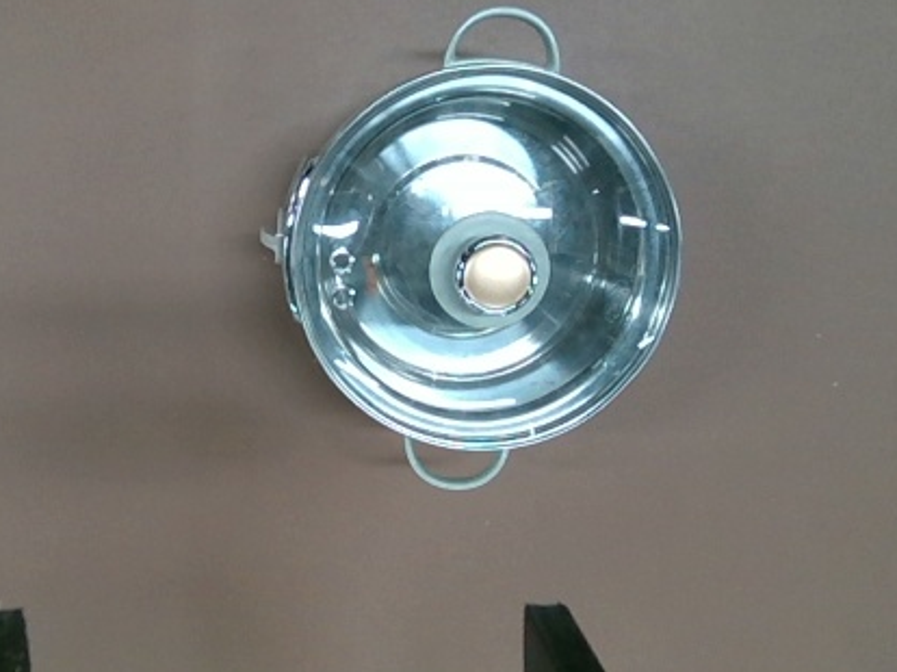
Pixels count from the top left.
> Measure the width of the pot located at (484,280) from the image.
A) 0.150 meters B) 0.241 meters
B
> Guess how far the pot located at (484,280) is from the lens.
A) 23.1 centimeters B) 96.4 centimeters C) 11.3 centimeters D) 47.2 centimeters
D
